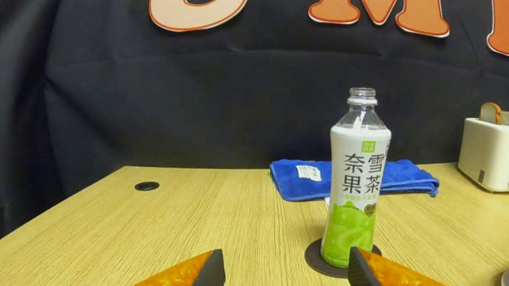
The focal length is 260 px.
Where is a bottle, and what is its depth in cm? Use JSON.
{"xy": [361, 135], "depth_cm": 22.8}
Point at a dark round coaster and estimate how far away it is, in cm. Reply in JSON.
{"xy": [336, 271], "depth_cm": 27.8}
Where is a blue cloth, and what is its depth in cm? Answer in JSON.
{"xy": [404, 180], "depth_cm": 51.5}
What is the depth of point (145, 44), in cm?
55.1
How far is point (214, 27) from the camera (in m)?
0.546
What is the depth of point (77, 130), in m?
0.615
